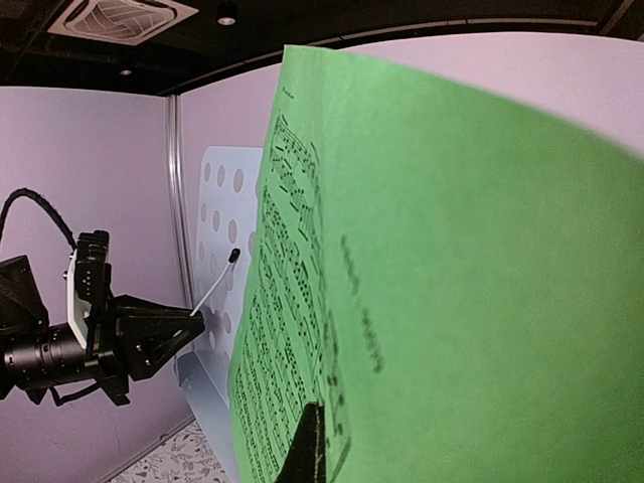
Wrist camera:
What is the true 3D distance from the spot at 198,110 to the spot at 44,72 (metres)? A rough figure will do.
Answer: 2.79
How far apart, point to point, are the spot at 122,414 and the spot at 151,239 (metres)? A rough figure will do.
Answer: 0.49
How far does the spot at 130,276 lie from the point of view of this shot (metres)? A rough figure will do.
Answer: 0.78
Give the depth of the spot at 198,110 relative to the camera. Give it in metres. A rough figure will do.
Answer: 0.79
